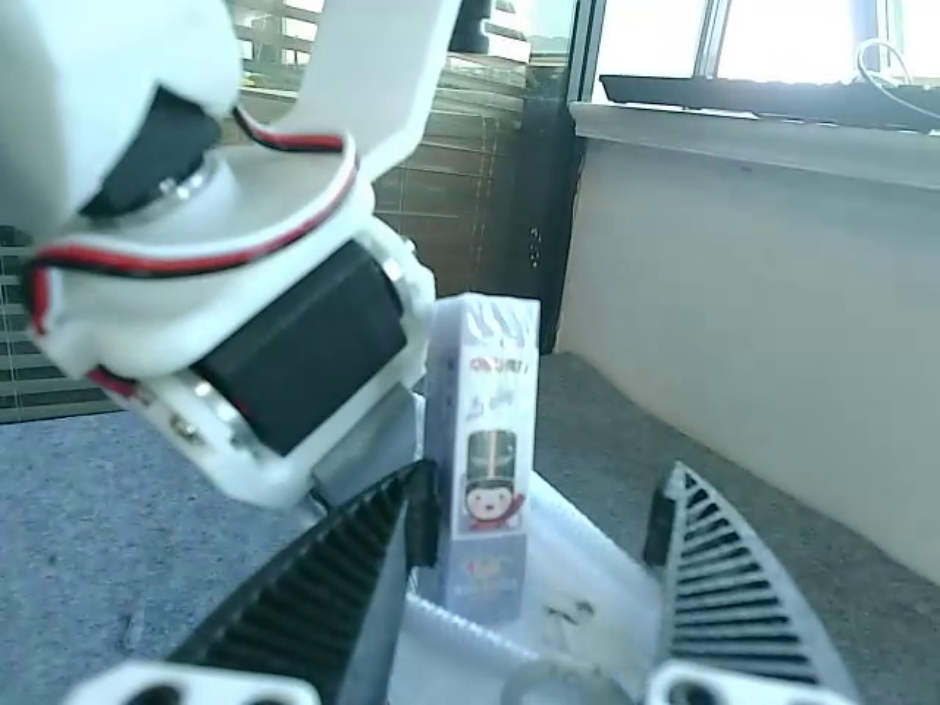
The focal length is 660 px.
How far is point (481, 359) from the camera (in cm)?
12.8
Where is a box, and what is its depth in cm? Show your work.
Position in the image: (481, 385)
Opposite edges: (469, 618), (486, 295)
Apparent size = sqrt((486 - 469)^2 + (618 - 295)^2) = 323 px
True size ≈ 6.4 cm
Depth = focal length * true size / apparent size = 660 * 6.4 / 323 = 13.1 cm
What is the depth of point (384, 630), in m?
0.100
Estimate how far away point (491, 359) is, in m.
0.129
